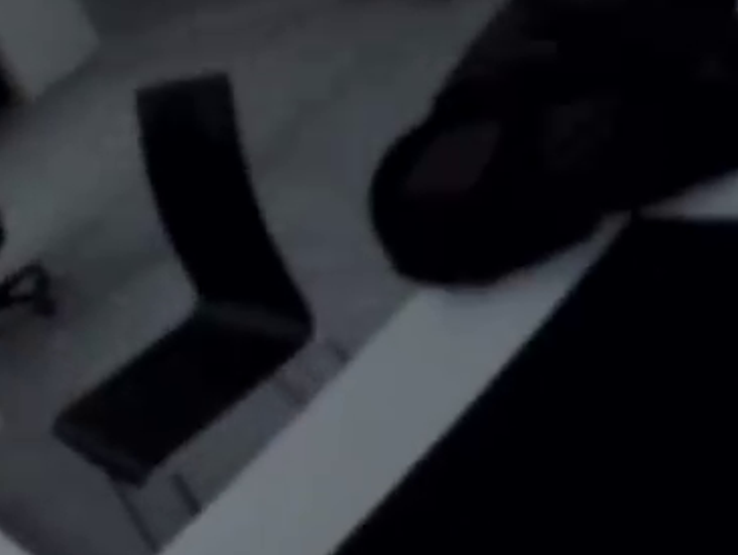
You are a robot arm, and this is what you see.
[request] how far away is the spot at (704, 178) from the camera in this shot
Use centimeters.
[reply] about 98.4 cm
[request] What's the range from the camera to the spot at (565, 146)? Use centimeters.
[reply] about 95.7 cm
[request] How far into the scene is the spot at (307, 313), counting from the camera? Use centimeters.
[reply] about 181.8 cm
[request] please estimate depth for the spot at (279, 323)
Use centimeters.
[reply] about 185.4 cm
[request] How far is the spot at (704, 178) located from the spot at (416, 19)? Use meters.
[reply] about 3.792 m
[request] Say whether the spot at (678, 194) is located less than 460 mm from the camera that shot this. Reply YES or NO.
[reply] NO
